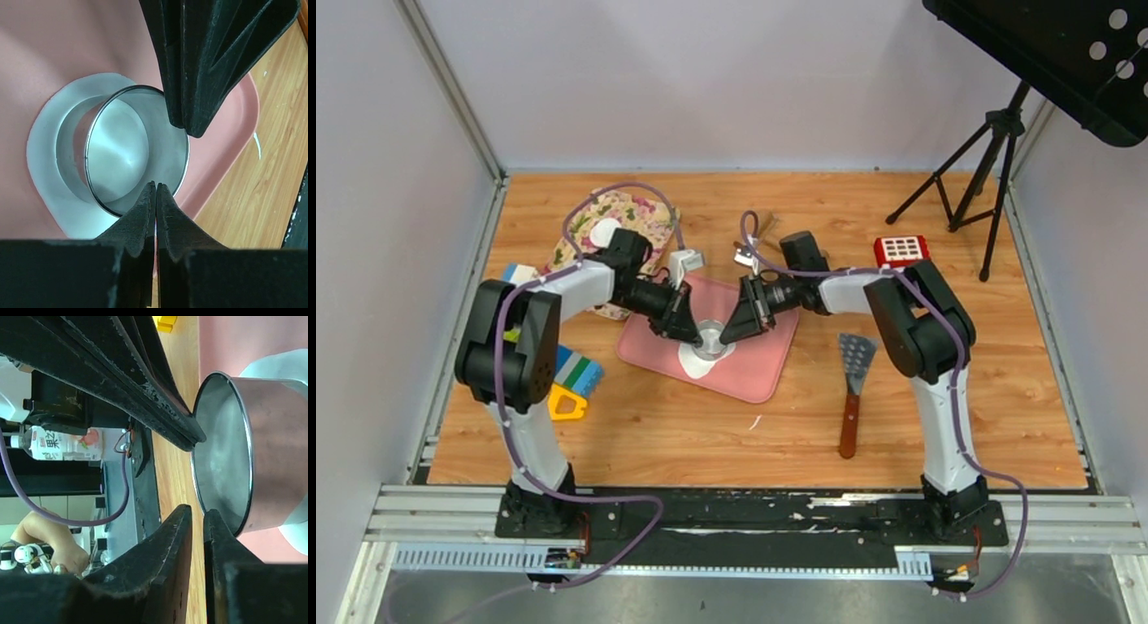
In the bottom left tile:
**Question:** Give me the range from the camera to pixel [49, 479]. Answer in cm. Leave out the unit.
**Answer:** 396.1

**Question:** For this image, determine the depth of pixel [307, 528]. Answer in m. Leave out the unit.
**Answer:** 0.141

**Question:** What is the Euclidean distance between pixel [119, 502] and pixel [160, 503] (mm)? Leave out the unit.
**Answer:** 298

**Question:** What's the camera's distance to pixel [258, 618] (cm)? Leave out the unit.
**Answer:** 3.2

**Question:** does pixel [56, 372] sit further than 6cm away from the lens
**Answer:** Yes.

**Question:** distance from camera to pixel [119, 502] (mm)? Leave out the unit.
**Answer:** 688

